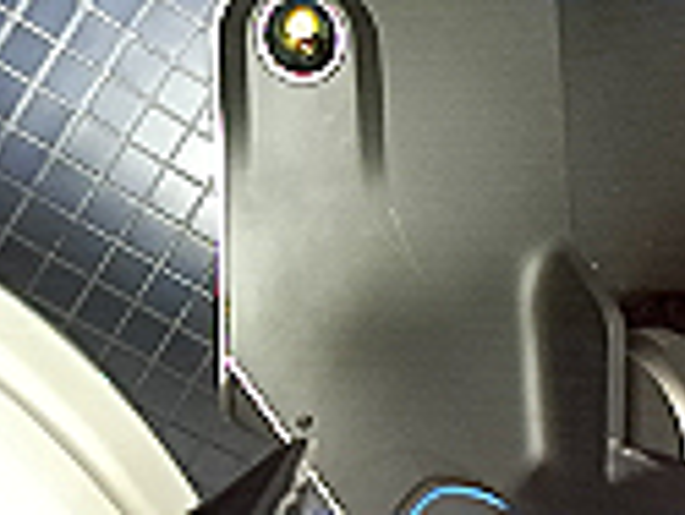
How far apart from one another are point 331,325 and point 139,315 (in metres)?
0.397

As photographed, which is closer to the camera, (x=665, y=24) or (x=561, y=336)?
(x=561, y=336)

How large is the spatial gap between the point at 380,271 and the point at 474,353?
81 mm

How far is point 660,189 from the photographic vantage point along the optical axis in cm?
36.2

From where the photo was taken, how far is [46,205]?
1.996 feet

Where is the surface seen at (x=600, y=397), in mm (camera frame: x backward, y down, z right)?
(-282, 84, 156)

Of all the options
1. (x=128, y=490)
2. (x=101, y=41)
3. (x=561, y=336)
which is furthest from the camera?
(x=101, y=41)

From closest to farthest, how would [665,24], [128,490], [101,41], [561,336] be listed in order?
[128,490] → [561,336] → [665,24] → [101,41]

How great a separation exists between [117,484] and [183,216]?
471 millimetres

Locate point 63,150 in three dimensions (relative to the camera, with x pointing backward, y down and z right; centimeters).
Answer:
(-60.6, -12.7, -33.0)

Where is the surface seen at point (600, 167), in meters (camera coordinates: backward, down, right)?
(-0.359, -0.069, 0.195)

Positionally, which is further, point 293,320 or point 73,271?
point 73,271

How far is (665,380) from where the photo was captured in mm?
249

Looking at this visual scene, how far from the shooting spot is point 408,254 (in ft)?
1.026

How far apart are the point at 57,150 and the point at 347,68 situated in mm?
451

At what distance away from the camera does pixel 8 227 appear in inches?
23.80

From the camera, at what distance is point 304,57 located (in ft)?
0.980

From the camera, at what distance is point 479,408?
306 millimetres

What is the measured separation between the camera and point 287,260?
1.009 feet

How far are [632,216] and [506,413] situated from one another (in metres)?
0.183

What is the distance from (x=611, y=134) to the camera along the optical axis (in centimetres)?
36.4

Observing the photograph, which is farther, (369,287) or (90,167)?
(90,167)

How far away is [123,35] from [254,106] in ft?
1.246
